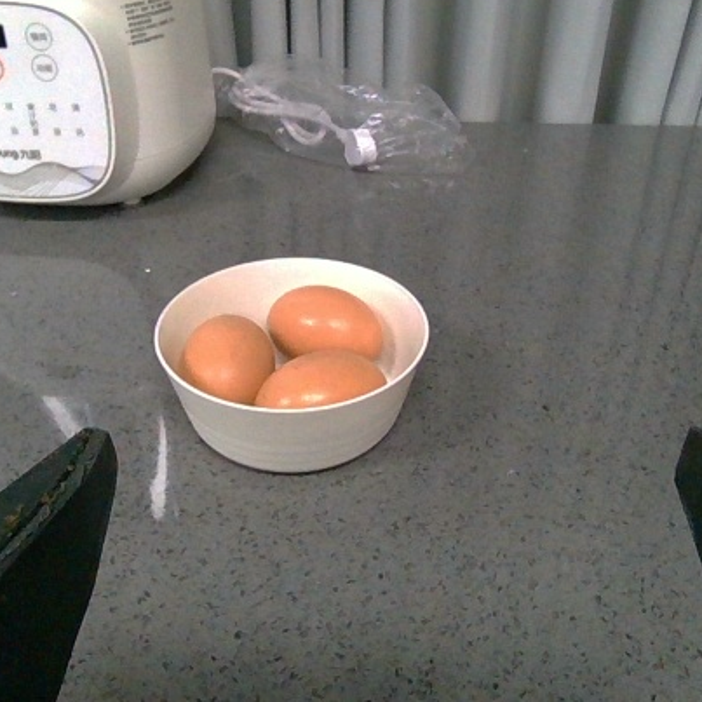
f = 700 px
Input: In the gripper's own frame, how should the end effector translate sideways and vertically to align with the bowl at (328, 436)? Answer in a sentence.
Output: To line the gripper up with the bowl at (328, 436) in its own frame, it should move 0.3 inches to the left and 4.4 inches down.
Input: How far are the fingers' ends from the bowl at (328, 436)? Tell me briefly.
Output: Straight-line range from the fingertips to the bowl: 6.7 inches.
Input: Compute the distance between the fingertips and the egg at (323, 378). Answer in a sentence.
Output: The straight-line distance between the gripper tips and the egg at (323, 378) is 6.9 inches.
